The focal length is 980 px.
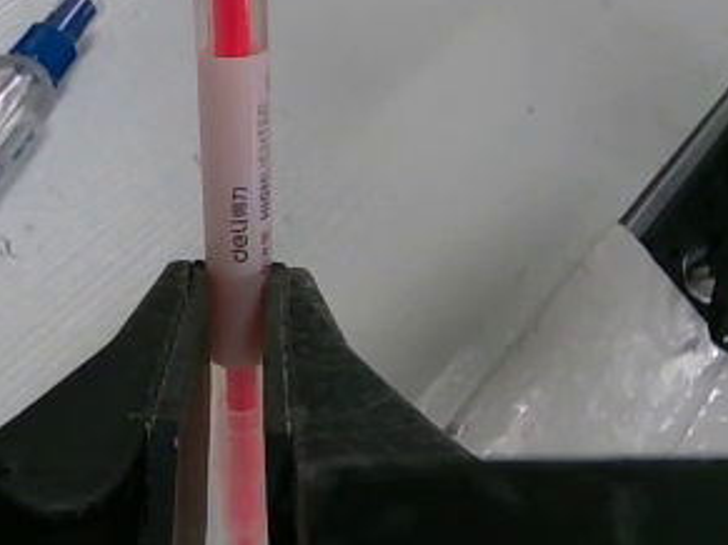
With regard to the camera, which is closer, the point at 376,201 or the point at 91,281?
the point at 91,281

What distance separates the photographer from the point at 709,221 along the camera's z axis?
0.530 m

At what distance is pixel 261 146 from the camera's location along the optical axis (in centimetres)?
12.9

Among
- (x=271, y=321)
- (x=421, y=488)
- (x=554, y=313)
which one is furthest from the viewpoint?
(x=554, y=313)

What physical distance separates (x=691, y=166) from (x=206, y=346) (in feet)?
1.517

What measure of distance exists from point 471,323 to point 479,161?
0.260 feet

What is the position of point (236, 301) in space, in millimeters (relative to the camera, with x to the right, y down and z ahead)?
(-18, 4, 136)

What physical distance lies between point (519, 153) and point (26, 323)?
25.1 cm

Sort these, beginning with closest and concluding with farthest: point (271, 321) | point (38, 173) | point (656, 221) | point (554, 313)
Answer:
1. point (271, 321)
2. point (38, 173)
3. point (554, 313)
4. point (656, 221)

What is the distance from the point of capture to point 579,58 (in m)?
0.518

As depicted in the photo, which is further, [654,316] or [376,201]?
[654,316]

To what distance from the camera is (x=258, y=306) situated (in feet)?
0.451

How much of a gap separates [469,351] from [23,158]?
0.214 meters

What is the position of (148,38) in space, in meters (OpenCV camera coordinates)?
(-0.093, -0.101, 0.410)

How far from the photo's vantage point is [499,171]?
0.482 meters

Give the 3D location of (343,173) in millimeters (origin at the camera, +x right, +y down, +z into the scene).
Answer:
(-9, -45, 442)

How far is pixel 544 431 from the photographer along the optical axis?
1.525 feet

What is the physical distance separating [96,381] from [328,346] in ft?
0.083

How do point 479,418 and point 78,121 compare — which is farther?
point 479,418

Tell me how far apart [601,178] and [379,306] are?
0.149m

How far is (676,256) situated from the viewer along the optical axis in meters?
0.518

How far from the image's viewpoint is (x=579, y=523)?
0.034 meters

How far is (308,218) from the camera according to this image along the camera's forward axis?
431mm
